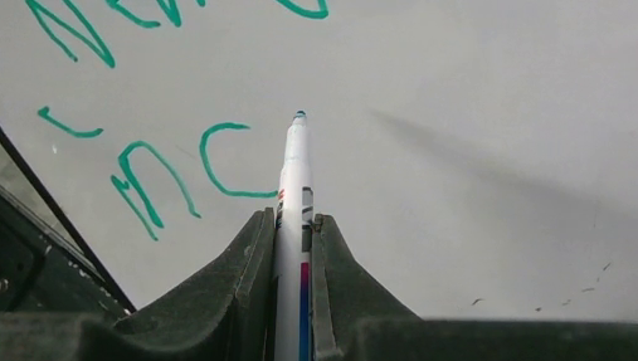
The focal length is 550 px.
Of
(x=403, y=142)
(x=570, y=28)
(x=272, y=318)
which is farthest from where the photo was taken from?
(x=403, y=142)

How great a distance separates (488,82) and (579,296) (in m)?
0.132

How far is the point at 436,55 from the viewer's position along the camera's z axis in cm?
20.9

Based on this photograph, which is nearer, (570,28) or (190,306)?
(190,306)

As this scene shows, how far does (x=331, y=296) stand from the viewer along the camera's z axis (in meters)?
0.090

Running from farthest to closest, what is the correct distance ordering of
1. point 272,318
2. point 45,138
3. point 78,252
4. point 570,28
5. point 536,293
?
1. point 78,252
2. point 536,293
3. point 45,138
4. point 570,28
5. point 272,318

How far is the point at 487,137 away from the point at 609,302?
120 mm

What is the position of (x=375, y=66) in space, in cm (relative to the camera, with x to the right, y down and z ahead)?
(2.2, -4.5, 21.5)

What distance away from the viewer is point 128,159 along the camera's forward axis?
0.850ft

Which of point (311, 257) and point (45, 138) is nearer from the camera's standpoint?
point (311, 257)

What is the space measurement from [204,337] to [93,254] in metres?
0.263

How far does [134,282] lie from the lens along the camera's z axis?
0.314 m

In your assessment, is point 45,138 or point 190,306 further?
point 45,138

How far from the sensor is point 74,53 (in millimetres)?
227

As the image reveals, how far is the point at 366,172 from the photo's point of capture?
0.811 feet

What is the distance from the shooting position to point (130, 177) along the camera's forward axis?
26.6cm

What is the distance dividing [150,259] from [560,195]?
0.691 ft

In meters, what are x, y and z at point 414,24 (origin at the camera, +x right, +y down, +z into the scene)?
(0.036, -0.059, 0.203)

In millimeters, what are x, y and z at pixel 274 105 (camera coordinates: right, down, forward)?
(-19, -32, 231)

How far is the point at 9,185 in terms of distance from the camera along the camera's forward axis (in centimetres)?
45.7

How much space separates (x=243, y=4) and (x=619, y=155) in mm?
165

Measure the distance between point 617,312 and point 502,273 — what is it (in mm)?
65

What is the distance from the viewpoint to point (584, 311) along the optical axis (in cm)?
28.3
